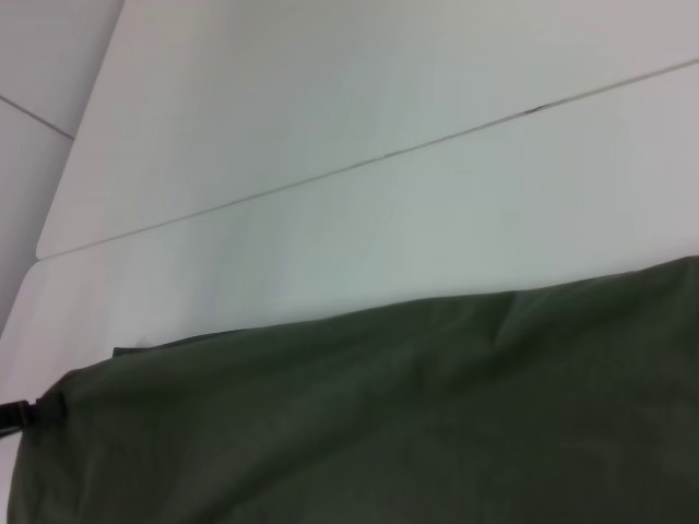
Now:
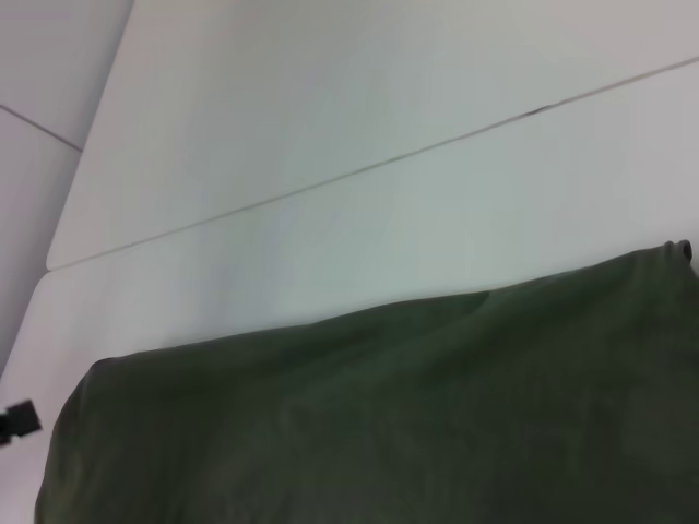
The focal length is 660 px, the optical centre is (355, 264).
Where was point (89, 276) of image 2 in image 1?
[81, 266]
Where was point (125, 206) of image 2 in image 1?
[118, 197]
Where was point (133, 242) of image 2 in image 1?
[127, 233]
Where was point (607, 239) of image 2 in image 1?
[608, 238]
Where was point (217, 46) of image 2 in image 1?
[214, 36]
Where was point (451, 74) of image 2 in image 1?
[452, 70]
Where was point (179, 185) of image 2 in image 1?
[174, 175]
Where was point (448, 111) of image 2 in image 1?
[449, 107]
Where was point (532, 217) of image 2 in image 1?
[533, 215]
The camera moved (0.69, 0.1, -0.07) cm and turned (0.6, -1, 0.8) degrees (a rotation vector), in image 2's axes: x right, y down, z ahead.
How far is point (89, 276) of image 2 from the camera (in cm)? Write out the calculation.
In image 1: (81, 266)
Lens distortion: small
With the camera's turn undone = (81, 266) rotated by (-0.6, 1, -0.8) degrees = (94, 277)
Disparity in x = 94 − 89 = 5 px, too small to triangulate
Depth ≈ 79.9 cm
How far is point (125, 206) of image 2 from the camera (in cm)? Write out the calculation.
In image 1: (118, 197)
Lens distortion: small
With the camera's turn undone = (118, 197) rotated by (-0.6, 1, -0.8) degrees = (130, 208)
Disparity in x = 130 − 125 = 5 px, too small to triangulate
Depth ≈ 80.8 cm
